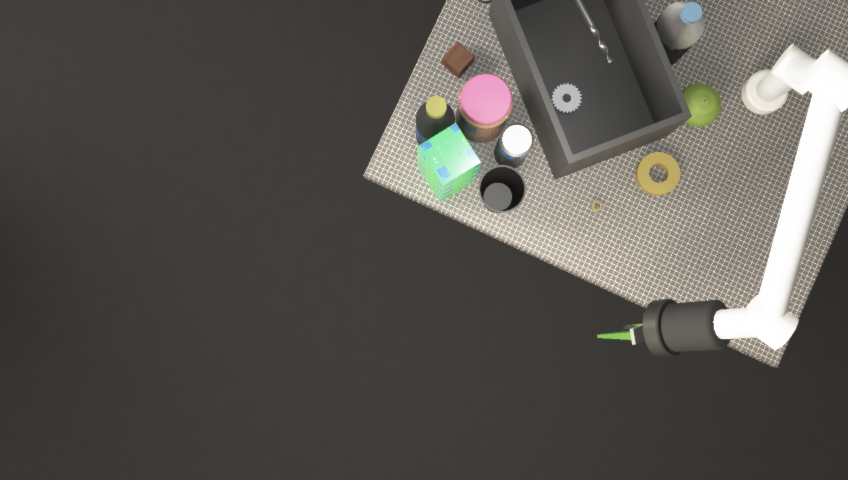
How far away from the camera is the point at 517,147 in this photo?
163.6cm

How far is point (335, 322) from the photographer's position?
2.493m

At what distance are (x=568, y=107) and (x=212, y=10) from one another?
1.143 metres

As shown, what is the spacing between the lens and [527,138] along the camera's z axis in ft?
5.372

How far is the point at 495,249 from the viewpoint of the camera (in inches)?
98.80

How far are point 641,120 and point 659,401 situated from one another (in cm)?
93.0

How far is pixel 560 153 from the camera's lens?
163.2 centimetres

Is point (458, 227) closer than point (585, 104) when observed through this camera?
No

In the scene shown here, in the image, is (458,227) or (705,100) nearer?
(705,100)

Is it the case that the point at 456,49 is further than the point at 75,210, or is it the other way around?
the point at 75,210

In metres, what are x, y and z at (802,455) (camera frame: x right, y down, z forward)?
(0.877, 0.500, 2.471)

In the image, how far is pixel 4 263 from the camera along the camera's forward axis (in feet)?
8.211

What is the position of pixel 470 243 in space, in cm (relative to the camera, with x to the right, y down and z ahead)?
(11.0, 0.8, 251.1)

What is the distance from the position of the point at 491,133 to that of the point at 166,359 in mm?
1153

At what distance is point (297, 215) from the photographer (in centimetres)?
251.5

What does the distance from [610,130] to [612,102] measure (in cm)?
4.7

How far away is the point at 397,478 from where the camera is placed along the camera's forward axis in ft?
8.080
